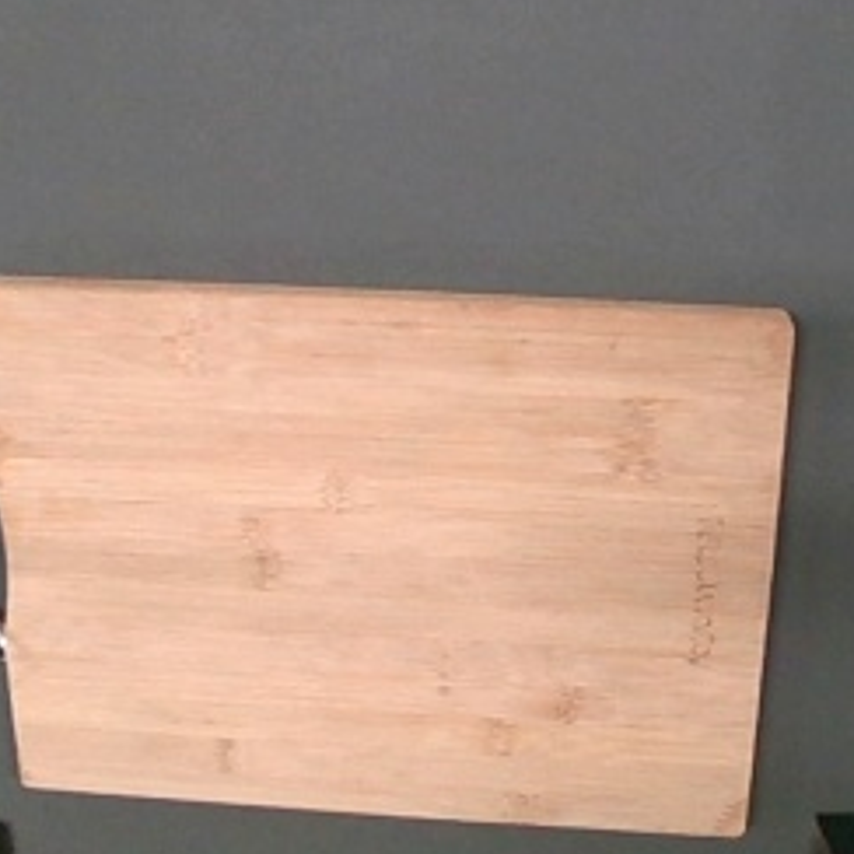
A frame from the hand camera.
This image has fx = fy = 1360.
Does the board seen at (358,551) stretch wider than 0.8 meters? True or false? False.
